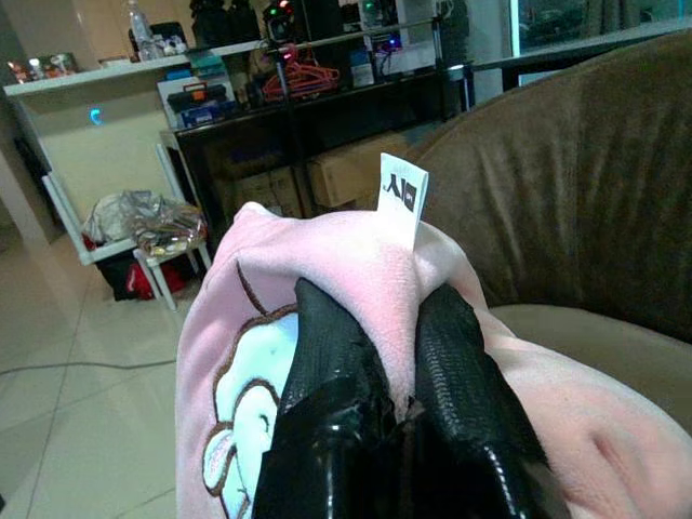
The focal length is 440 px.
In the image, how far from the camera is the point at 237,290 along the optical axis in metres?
0.132

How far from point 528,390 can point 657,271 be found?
59.3 centimetres

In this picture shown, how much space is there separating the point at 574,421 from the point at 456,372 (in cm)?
3.3

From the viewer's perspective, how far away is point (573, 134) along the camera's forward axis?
63.4cm

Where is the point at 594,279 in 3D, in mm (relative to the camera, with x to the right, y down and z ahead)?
(356, 36, 636)

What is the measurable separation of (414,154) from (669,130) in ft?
1.121

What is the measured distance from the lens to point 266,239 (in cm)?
13.3

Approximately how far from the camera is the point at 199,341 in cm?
14.2

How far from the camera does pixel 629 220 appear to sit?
579 mm

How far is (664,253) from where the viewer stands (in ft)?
1.802

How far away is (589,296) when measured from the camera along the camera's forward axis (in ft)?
2.136

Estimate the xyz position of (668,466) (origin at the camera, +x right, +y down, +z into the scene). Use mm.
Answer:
(59, 39, 82)

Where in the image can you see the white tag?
[401, 196]

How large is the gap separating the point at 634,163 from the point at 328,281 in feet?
2.077

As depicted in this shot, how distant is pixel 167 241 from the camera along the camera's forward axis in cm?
178.2

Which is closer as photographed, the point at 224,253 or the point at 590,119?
the point at 224,253

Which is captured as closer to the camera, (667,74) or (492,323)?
(492,323)
